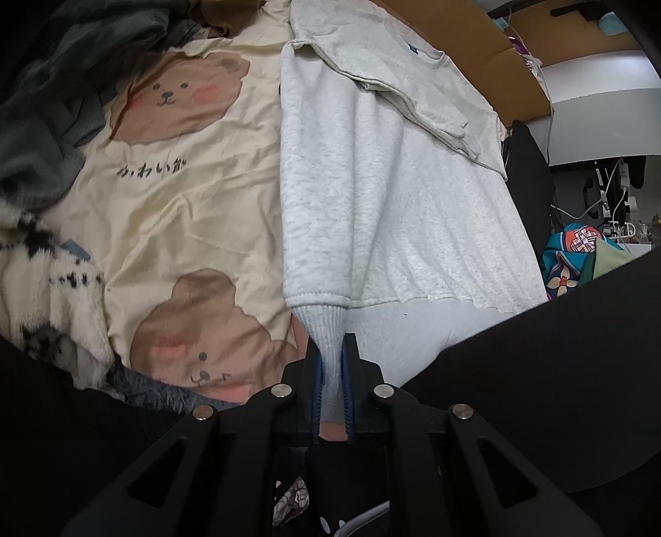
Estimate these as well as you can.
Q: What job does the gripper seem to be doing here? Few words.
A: Folding a sweatshirt
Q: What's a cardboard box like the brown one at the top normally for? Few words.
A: Storing or shipping things
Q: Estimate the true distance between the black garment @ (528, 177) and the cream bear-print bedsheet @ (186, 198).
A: ~30.9 inches
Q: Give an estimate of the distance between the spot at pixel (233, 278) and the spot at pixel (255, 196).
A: ~4.0 inches
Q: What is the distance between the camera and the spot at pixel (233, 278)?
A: ~11.2 inches
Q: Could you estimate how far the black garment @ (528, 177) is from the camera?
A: ~19.9 inches
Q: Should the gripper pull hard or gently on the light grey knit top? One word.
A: Gently
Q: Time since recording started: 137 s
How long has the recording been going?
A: The recording has been going for 137 seconds.
